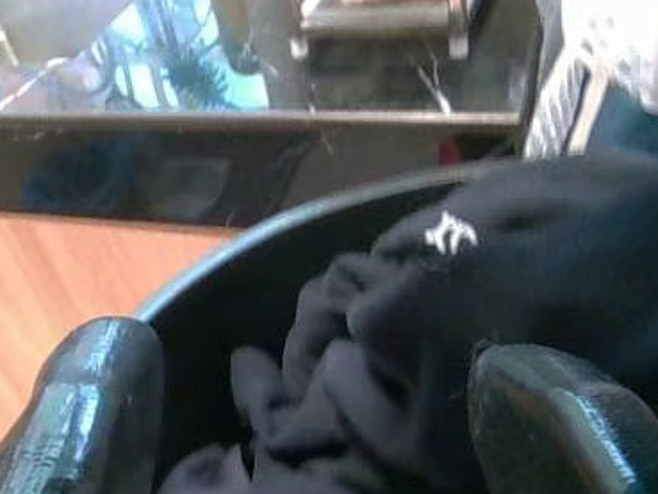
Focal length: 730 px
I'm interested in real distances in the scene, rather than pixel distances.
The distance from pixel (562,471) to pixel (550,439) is 0.4 cm.
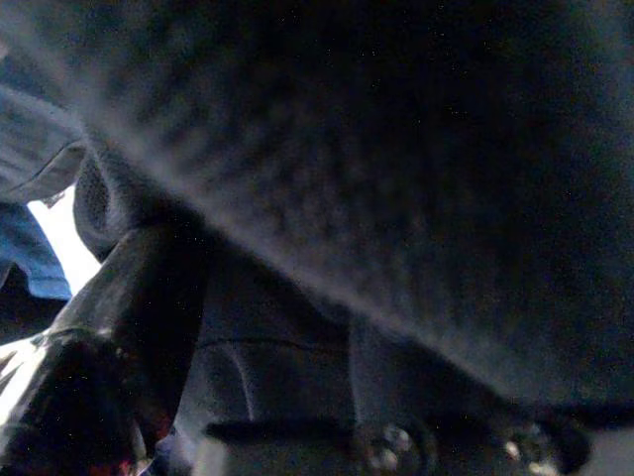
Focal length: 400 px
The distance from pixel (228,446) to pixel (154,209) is 4.4 cm.
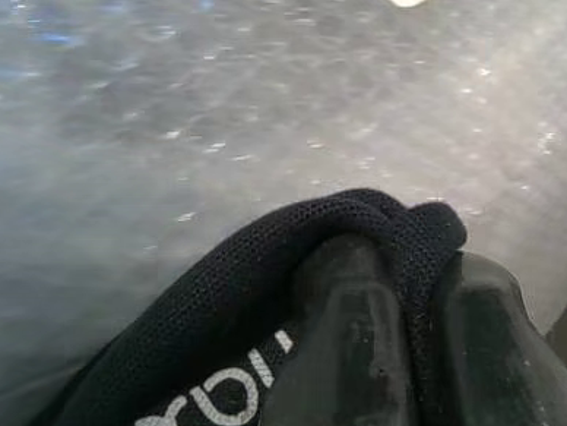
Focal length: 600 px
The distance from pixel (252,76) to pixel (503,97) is 9.5 cm.
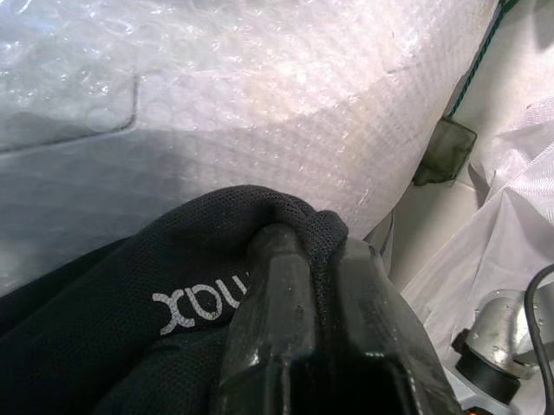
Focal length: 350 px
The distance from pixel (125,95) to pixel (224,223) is 4.2 cm.
